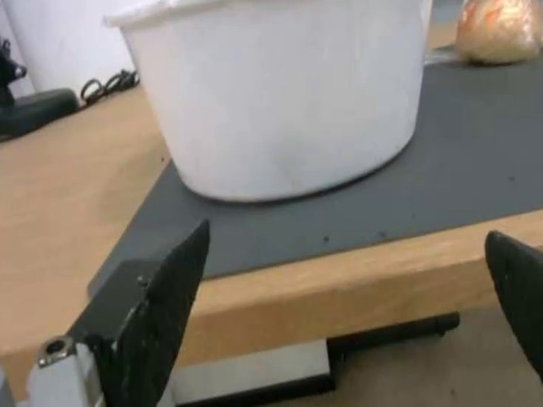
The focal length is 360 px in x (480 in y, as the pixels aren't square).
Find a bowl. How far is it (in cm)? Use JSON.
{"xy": [275, 87], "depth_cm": 18.5}
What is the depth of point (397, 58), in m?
0.21
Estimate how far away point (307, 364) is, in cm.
110.7
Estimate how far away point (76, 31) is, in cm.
69.3
